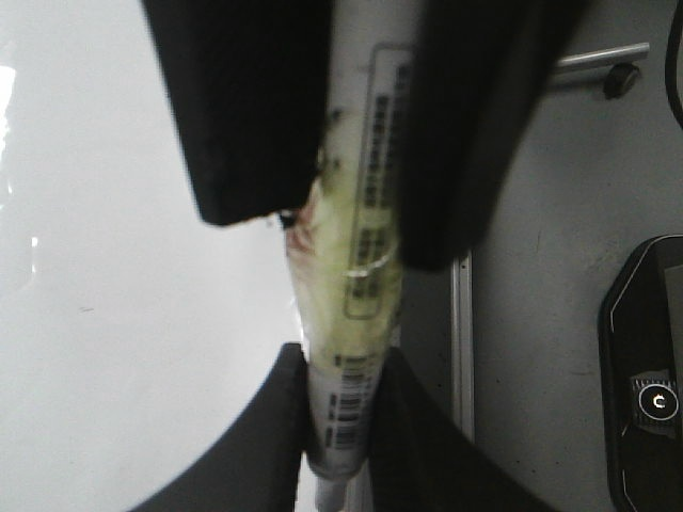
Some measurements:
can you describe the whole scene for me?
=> dark gripper fingers are around a pale, tube-shaped object with a yellow-green section and barcode-like printing on it. behind it there's a glossy white surface on the left and a grey surface on the right, with a thin metal strip near the middle. a black item with a round light-coloured emblem sits at the right edge, and a metal rod is near the top right.
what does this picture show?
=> it's a close-up of a black gripper holding a pale marker-like tube with printed labels, over white and grey surfaces.
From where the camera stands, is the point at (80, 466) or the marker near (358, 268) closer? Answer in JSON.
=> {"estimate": "marker near (358, 268)"}
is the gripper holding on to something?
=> yes, there's an object held between its dark fingers.
